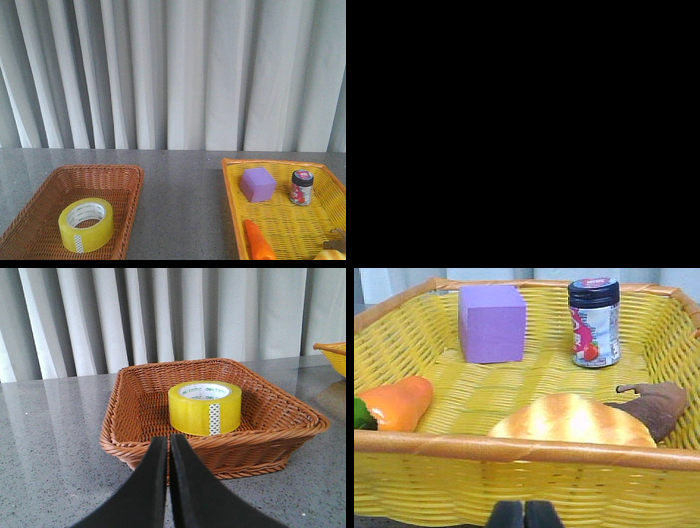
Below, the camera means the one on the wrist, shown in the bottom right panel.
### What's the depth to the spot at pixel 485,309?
It's 46.2 centimeters away.

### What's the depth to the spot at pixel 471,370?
It's 47.4 centimeters away.

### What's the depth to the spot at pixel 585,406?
It's 28.2 centimeters away.

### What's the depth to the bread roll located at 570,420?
It's 27.6 centimeters away.

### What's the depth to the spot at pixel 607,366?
It's 47.5 centimeters away.

